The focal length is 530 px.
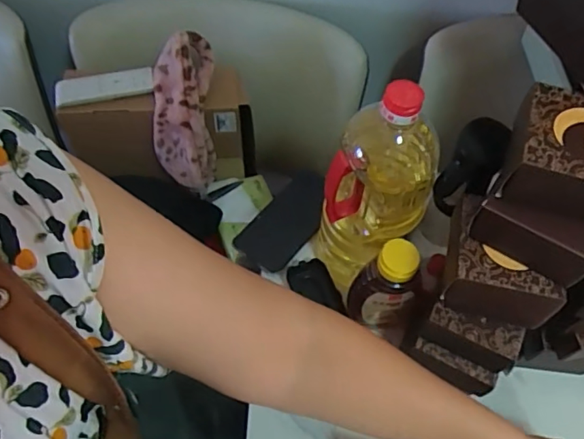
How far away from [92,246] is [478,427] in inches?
13.74

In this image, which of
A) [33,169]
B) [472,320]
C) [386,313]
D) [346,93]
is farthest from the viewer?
[346,93]

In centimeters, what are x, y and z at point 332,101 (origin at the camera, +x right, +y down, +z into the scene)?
(6.5, -19.1, 85.0)

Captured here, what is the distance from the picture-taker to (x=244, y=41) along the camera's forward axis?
81.4 centimetres

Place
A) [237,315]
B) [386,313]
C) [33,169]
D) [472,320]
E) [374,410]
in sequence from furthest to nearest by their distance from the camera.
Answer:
[386,313]
[472,320]
[374,410]
[237,315]
[33,169]

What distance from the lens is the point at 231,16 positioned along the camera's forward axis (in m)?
0.802

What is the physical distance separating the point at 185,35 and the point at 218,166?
8.00 inches

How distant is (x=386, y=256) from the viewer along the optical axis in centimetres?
52.4

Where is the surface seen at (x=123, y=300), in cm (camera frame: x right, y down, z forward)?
(-9.4, 4.5, 29.3)

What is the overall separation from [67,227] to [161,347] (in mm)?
109

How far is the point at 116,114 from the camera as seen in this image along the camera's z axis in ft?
2.435

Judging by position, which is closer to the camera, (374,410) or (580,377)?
(374,410)

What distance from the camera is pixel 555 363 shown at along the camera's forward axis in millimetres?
606

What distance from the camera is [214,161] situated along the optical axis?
812 mm

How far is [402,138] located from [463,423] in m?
0.258

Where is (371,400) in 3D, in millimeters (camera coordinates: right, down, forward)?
(64, 146, 424)

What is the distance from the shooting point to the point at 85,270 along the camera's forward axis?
0.888ft

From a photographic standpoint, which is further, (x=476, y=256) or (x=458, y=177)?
(x=458, y=177)

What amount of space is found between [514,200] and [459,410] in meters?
0.180

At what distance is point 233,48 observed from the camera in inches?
32.38

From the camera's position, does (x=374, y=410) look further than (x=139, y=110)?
No

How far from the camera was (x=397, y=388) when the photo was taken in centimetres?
42.7

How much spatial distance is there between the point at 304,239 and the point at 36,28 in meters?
0.540
